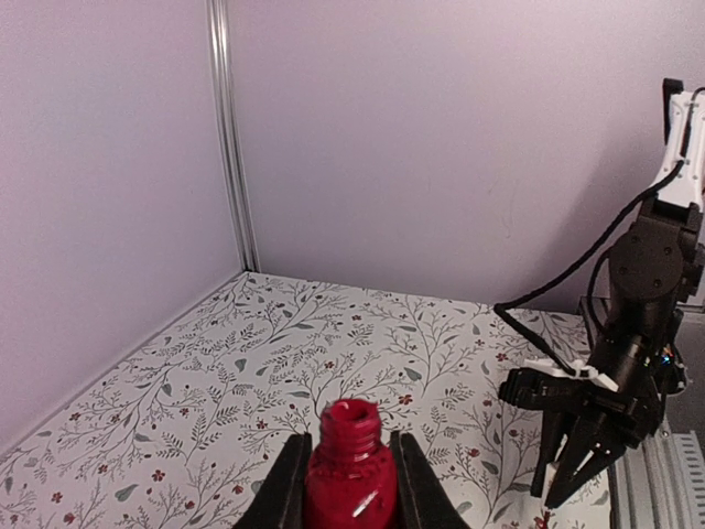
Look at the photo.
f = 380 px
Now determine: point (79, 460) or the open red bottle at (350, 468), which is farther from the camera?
I think point (79, 460).

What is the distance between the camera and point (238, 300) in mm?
713 millimeters from the camera.

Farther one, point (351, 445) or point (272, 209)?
Point (272, 209) is deeper.

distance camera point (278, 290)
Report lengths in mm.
Roughly 743 millimeters.

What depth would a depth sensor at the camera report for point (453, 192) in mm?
The depth is 647 millimeters.

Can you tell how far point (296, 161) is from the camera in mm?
743 millimeters.

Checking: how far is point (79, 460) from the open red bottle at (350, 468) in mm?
~489 millimeters

